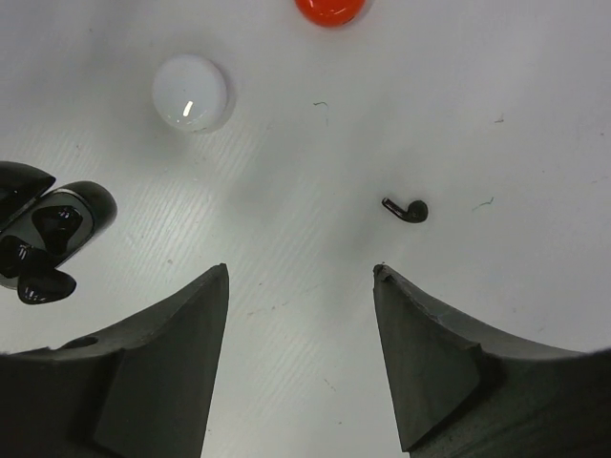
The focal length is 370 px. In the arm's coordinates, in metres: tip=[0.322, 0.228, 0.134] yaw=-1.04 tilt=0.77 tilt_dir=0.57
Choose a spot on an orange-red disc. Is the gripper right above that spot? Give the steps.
Orange-red disc: at (327, 13)
Where the gripper would land: (307, 233)
Gap right in the picture ≈ 0.013 m
Gap up in the picture ≈ 0.143 m
Picture right, in the arm's axes = (cos(yaw), sin(yaw)) = (cos(-1.04), sin(-1.04)) = (0.506, -0.862)
Picture up, in the arm's axes = (-sin(yaw), cos(yaw)) = (0.862, 0.506)
Move = gap right * picture right + gap up * picture up = 0.013 * (0.506, -0.862) + 0.143 * (0.862, 0.506) = (0.130, 0.061) m
New position = tip + move = (0.322, 0.228) + (0.130, 0.061) = (0.452, 0.289) m
Length of the move = sqrt(0.130^2 + 0.061^2) = 0.144 m
Lined up (within 0.02 m)? 0.144 >= 0.02, so no
